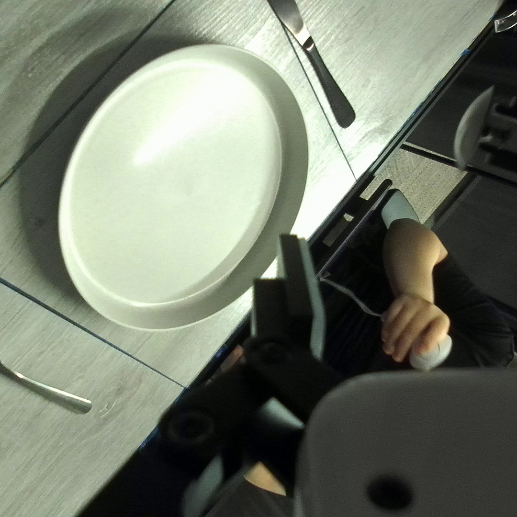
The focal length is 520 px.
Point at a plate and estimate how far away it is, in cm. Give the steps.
Position in the image: (186, 176)
Opposite edges: (108, 318), (257, 56)
Span in the image = sqrt((257 - 108)^2 + (318 - 56)^2) = 301 px
Real span ≈ 25.1 cm
Depth = focal length * real span / span in the image = 520 * 25.1 / 301 = 43.4 cm
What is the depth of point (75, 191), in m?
0.387
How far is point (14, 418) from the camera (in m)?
0.444
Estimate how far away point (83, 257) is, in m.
0.415
